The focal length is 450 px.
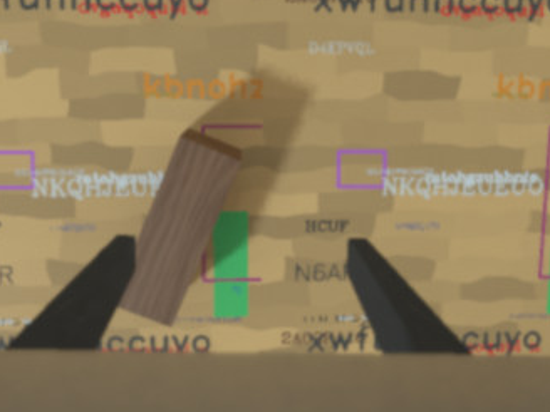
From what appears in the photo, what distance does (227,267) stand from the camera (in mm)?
263

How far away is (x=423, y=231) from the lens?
0.27 meters

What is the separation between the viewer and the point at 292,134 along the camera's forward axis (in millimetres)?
244

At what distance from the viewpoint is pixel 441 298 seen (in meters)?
0.28

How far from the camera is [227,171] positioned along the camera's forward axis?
0.21 meters

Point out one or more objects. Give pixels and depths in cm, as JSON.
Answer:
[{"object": "block", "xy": [180, 225], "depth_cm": 21.7}]

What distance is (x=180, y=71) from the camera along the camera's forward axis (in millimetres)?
230

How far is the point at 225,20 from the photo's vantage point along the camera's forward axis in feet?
0.73

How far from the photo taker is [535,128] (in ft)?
0.83
